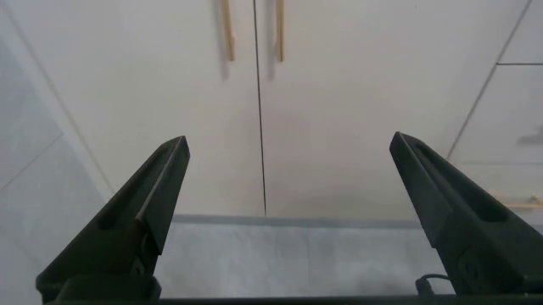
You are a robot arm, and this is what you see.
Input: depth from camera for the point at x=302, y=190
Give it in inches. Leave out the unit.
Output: 27.7
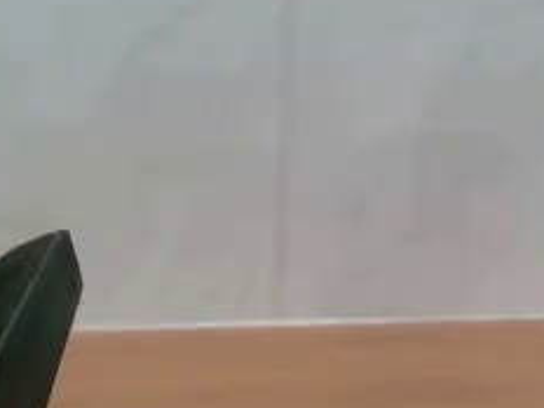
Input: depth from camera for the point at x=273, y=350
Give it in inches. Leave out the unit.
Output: 30.4
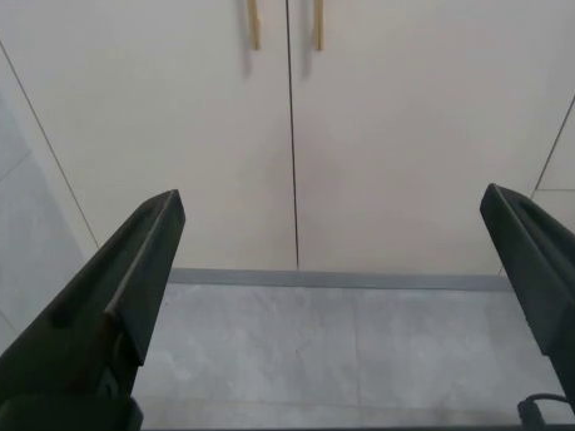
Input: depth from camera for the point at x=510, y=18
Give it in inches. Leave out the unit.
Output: 19.8
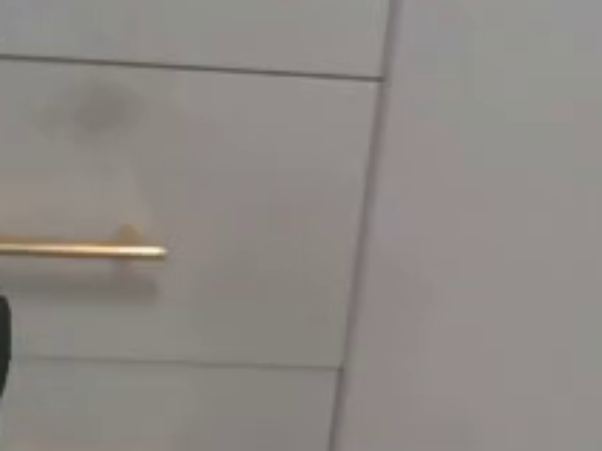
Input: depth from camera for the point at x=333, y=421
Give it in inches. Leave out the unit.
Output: 29.6
